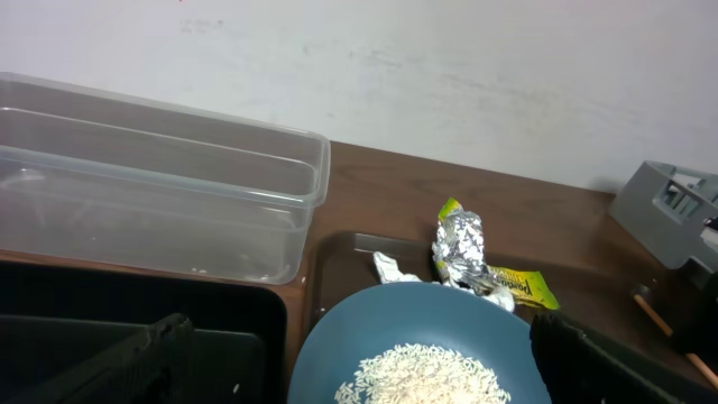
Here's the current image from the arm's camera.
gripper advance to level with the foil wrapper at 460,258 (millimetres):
229
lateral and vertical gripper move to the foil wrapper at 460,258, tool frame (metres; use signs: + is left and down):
[-0.097, 0.136]
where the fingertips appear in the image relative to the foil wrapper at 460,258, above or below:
below
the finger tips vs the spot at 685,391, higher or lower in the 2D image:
higher
